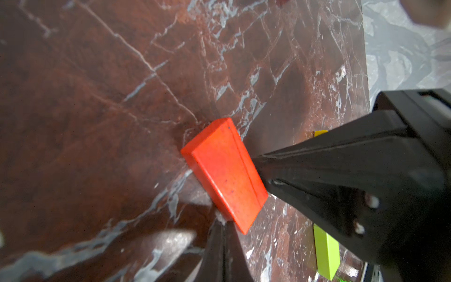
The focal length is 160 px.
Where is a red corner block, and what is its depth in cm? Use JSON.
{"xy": [215, 154], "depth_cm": 8.1}
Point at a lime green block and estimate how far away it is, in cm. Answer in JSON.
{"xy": [326, 244], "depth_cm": 17.5}
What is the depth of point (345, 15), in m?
0.265
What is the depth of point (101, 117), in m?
0.064
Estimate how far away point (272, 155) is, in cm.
10.2
